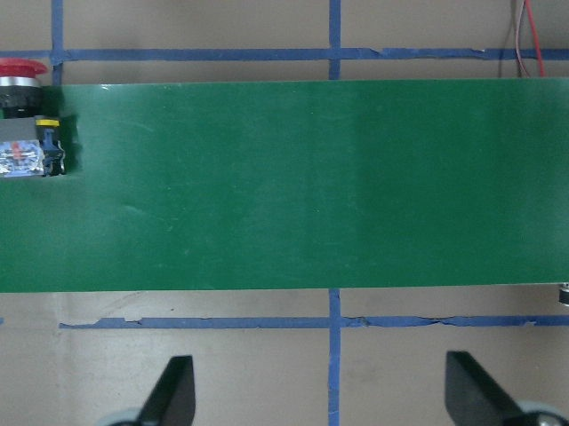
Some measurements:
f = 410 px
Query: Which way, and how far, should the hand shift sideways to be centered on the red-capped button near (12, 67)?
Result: left 20.8 cm
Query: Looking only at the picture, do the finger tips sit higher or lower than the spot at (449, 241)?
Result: lower
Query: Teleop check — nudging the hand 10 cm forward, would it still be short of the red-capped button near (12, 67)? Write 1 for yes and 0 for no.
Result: 1
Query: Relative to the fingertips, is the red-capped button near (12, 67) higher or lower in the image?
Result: higher
